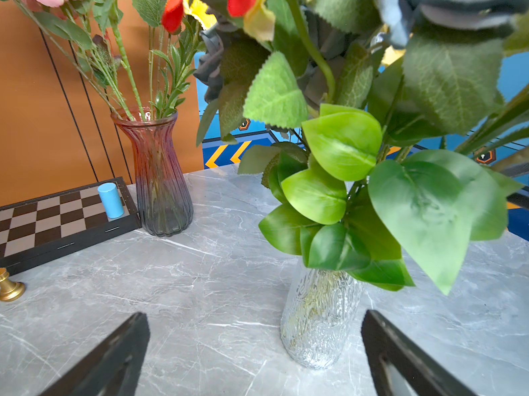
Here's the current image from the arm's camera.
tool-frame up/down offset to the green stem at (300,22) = up 11 cm
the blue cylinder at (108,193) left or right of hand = left
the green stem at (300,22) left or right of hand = right
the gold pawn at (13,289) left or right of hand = left
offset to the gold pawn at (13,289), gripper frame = left 36 cm, down 18 cm, forward 18 cm
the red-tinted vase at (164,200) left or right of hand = left
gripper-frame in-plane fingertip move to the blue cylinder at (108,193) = left 26 cm, down 9 cm
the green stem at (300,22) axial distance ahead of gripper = 7 cm
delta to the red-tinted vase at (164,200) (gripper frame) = left 17 cm, down 11 cm, forward 30 cm
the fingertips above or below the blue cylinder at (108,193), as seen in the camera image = below
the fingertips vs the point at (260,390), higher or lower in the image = higher
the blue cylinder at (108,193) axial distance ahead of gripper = 30 cm
